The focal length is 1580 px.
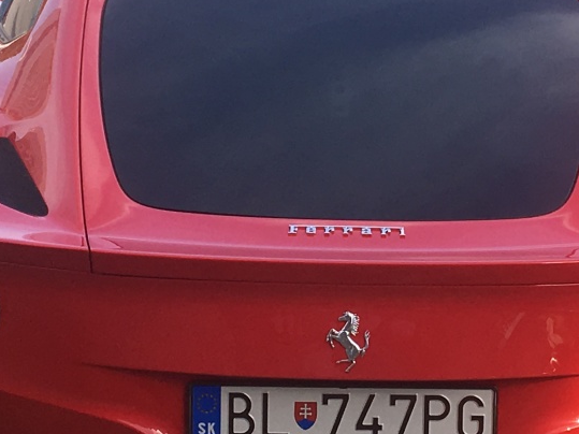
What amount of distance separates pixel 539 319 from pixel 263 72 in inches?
30.6

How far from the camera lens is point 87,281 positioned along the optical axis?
8.72ft

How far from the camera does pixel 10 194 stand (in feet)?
9.29

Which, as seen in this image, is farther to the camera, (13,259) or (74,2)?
(74,2)

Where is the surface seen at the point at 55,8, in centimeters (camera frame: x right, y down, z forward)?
(-48, -43, 329)

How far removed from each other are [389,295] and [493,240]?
0.21 metres

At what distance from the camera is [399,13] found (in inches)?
125

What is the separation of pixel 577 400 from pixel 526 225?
310mm

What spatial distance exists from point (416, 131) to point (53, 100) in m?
0.70

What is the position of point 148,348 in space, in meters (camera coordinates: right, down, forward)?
(-0.23, 0.22, 2.64)

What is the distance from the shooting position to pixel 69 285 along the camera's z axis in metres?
2.67

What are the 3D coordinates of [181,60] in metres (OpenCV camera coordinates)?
(-0.21, -0.30, 3.09)

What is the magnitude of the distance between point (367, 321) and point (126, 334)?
1.32 ft

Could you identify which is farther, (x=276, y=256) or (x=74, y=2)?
(x=74, y=2)

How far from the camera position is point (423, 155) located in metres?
2.86

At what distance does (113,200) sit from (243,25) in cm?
56

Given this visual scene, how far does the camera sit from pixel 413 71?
3.04m

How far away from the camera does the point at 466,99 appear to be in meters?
2.98

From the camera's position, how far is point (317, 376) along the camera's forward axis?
2.63 metres

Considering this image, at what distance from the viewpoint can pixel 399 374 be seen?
2624mm
